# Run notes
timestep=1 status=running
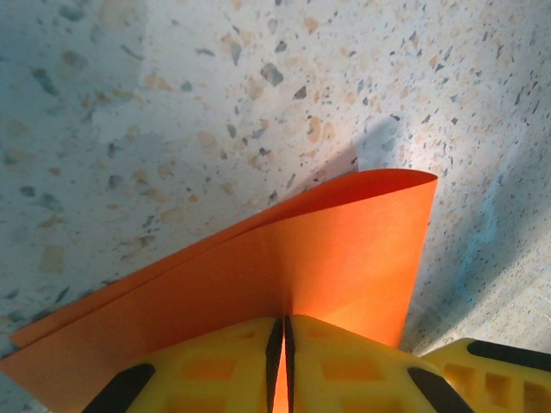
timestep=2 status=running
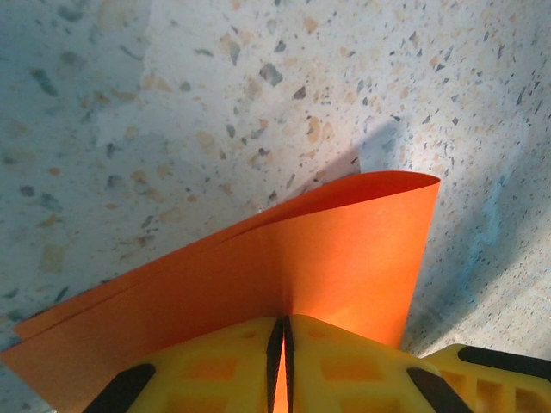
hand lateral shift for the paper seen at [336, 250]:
right by 1.4 centimetres
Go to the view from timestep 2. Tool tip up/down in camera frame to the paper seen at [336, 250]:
up
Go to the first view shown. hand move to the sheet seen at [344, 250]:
right by 1.7 centimetres; up by 2.2 centimetres; forward by 0.7 centimetres
